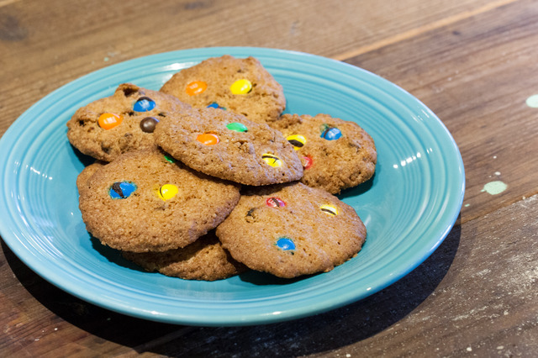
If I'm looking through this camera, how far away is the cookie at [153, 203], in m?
I'd estimate 0.366 metres.
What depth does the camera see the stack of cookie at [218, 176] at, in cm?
The stack of cookie at [218, 176] sits about 36.6 centimetres away.
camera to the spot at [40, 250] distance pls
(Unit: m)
The depth is 0.357 metres.
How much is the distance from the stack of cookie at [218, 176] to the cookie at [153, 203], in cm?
That's roughly 3.1 centimetres.
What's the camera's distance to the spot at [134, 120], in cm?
The camera is 41.2 centimetres from the spot at [134, 120].
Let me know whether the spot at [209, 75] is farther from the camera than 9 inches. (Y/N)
Y.
